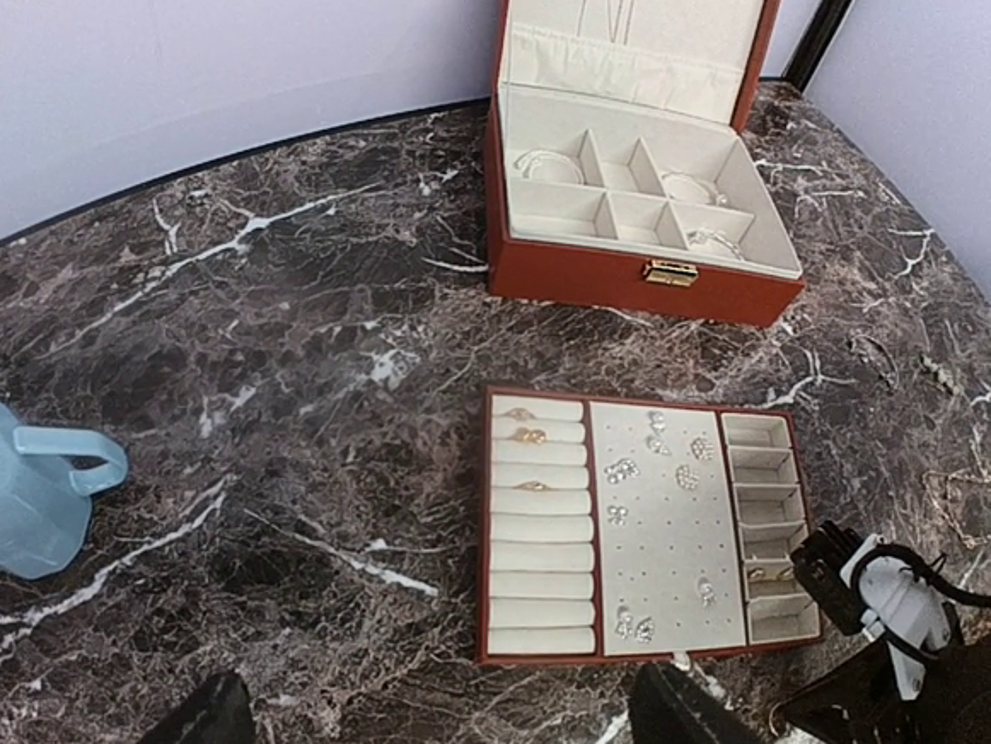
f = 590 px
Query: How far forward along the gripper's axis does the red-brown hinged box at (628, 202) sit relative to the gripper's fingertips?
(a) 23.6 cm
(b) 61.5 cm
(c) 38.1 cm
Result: c
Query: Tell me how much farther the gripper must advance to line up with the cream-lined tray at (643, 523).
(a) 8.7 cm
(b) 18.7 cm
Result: b
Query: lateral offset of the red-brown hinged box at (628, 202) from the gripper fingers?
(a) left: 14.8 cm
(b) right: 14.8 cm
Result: b
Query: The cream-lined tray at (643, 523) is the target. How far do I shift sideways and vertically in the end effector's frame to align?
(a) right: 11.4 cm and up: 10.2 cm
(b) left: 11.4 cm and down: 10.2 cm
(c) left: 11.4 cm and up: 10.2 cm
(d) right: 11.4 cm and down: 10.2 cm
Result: d
